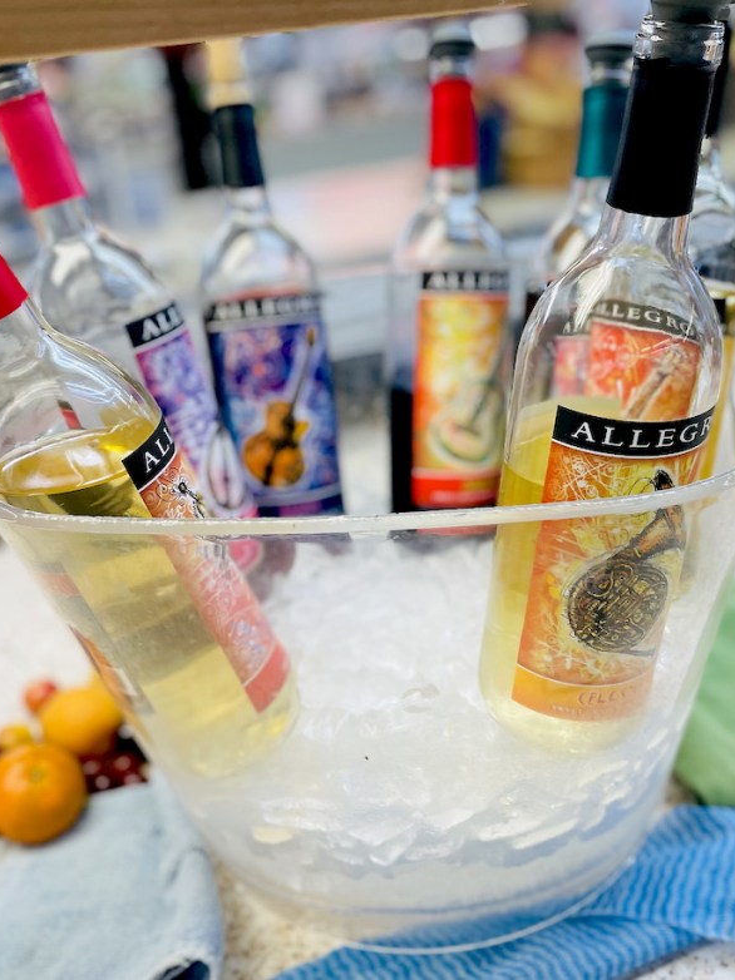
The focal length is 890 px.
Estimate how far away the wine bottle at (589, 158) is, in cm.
50.3
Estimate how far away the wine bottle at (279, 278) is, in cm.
55.5
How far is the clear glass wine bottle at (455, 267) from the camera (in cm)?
55.9
